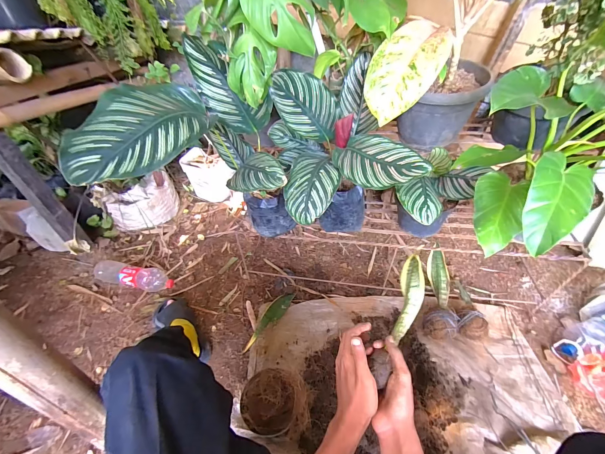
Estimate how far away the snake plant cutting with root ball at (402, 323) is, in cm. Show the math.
Edge pixels: (421, 262), (376, 386)
Physical size: about 24.2 cm
Size in pixels = sqrt((421 - 376)^2 + (386 - 262)^2) = 132 px
Focal length: about 270 px
Depth = focal length * physical size / size in pixels = 270 * 24.2 / 132 = 49.5 cm
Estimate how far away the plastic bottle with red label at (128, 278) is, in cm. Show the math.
Edge pixels: (93, 270), (174, 283)
Physical size: about 32.8 cm
Size in pixels = sqrt((174 - 93)^2 + (283 - 270)^2) = 82 px
Depth = focal length * physical size / size in pixels = 270 * 32.8 / 82 = 108.0 cm
